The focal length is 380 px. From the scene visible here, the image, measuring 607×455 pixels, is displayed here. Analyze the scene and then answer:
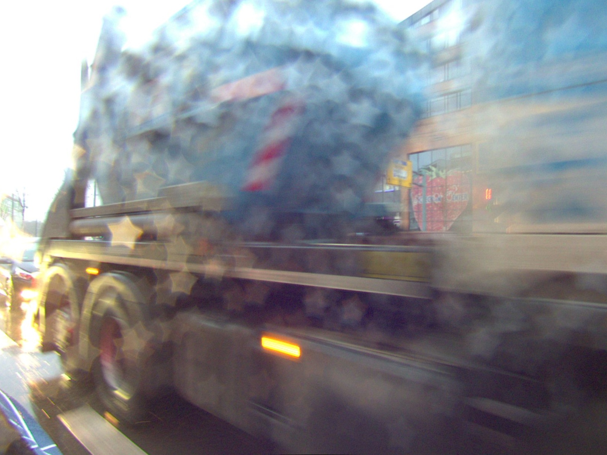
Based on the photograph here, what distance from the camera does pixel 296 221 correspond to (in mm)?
3149

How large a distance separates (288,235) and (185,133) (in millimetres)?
1139

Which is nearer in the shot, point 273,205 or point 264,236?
point 264,236

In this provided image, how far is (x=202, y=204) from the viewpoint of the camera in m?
2.19

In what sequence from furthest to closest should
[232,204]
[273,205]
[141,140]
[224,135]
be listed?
[141,140]
[273,205]
[224,135]
[232,204]

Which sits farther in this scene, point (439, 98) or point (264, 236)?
point (264, 236)

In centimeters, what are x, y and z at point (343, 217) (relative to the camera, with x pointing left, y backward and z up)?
(-35, -332, 8)

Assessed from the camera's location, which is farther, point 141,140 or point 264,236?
point 141,140

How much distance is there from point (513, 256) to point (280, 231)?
5.58 feet

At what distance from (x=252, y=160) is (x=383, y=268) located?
206 cm

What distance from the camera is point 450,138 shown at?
1092mm

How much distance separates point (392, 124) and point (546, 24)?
82.0 inches

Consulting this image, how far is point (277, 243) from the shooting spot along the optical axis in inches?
103

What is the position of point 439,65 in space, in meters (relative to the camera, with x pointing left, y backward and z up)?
(-0.44, -1.21, 0.51)

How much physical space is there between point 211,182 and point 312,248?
879 mm

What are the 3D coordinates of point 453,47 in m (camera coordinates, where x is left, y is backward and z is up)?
(-0.47, -1.17, 0.55)

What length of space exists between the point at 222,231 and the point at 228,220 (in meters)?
0.12

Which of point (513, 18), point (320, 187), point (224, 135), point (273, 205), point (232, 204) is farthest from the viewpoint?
point (320, 187)

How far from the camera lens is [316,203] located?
105 inches

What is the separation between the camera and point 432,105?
116 centimetres

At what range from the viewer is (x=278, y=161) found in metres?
2.60

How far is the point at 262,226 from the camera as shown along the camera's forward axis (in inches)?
113

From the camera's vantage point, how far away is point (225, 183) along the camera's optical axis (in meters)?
2.68
